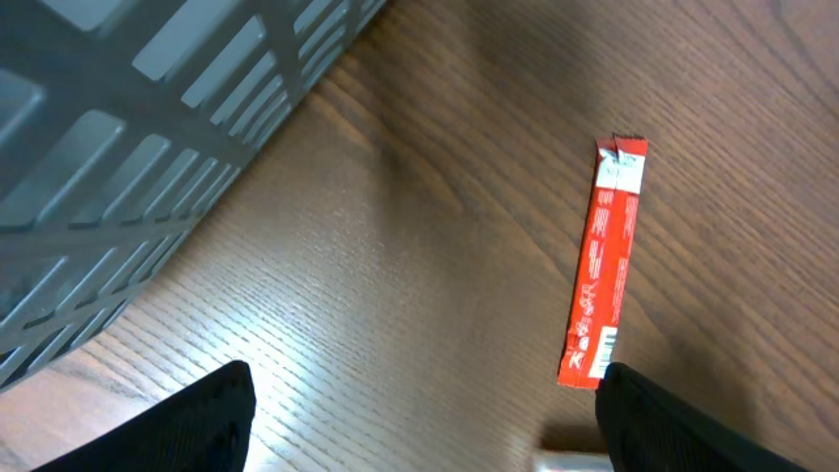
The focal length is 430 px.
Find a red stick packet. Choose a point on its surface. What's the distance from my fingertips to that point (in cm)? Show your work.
Where the fingertips would meet: at (418, 386), depth ~ 9.5 cm
Red stick packet: at (622, 151), depth ~ 26.3 cm
Ahead = object depth - fingertip depth = 26.3 - 9.5 = 16.8 cm
Right of the fingertips ~ 12.4 cm
Down from the fingertips ~ -8.6 cm
Total distance = sqrt(ahead**2 + right**2 + down**2) = sqrt(16.8**2 + 12.4**2 + (-8.6)**2) = 22.6 cm
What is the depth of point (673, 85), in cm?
27.5
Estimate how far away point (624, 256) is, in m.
0.259
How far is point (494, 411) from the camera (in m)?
0.259
